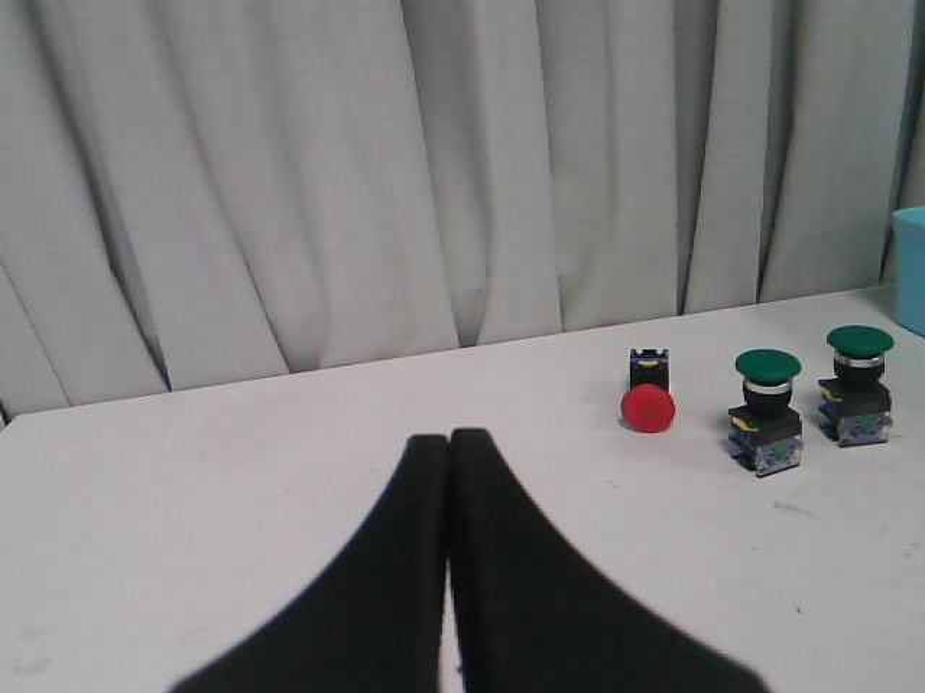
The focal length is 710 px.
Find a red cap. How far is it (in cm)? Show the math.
Position in the image: (646, 407)
Edges: (620, 408), (674, 408)
Size in pixels = 674 - 620 = 54 px
Real size ≈ 3.8 cm
Distance from the camera = focal length · real size / size in pixels = 710 · 3.8 / 54 = 50.0 cm
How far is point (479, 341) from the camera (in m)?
0.694
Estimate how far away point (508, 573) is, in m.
0.076
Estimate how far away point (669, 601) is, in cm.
37.4
